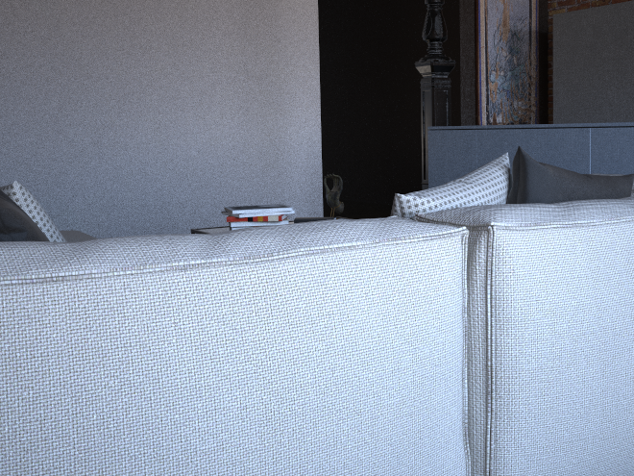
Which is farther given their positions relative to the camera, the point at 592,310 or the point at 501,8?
the point at 501,8

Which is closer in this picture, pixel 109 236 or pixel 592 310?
pixel 592 310

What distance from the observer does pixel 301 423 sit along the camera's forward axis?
143cm

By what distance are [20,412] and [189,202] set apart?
222 inches

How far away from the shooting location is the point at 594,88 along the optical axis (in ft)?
22.9

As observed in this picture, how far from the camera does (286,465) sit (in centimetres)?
142

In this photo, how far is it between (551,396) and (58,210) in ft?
17.2

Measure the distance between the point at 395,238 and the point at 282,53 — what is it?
18.8 feet

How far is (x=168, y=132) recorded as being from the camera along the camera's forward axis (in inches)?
263

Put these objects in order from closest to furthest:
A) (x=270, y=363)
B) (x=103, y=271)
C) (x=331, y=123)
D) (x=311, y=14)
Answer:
1. (x=103, y=271)
2. (x=270, y=363)
3. (x=311, y=14)
4. (x=331, y=123)

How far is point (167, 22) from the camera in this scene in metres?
6.58

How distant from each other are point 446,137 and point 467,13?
3.25 m

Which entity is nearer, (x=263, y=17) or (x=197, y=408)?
(x=197, y=408)

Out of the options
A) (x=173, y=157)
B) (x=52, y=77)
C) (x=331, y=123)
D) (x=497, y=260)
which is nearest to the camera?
(x=497, y=260)

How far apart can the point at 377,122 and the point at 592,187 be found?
7.20 metres

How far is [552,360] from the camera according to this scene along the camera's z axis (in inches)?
67.0

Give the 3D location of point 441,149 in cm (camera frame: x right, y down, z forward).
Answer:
(76, -54, 514)

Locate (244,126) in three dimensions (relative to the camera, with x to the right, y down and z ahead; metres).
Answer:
(-0.59, -0.91, 6.96)

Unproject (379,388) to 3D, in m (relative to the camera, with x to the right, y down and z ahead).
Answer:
(0.11, 0.26, 1.50)

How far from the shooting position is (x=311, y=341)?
4.73 feet

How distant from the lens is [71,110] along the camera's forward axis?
20.7 ft

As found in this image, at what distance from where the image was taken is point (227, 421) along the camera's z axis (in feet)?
4.47

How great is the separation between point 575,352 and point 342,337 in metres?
0.55
